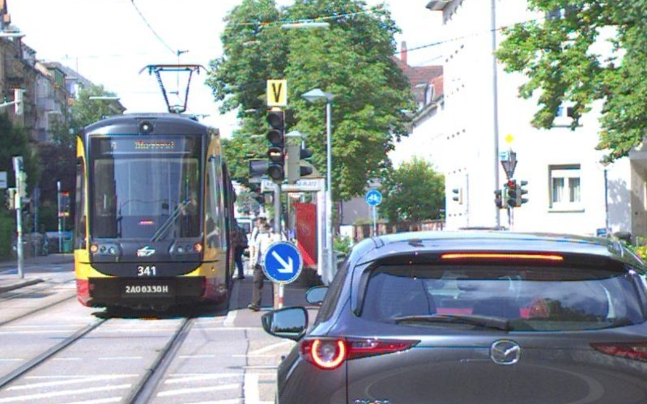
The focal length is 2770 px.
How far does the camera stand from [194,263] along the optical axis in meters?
46.8

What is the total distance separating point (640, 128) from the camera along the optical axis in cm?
7835

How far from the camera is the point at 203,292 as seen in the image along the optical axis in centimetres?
4780

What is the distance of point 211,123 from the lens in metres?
47.6

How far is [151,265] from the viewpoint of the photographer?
4686 centimetres

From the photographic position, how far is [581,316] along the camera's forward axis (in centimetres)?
1078

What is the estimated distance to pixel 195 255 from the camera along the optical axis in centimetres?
4690

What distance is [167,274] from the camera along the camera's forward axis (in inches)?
1892

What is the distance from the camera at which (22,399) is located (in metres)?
24.5
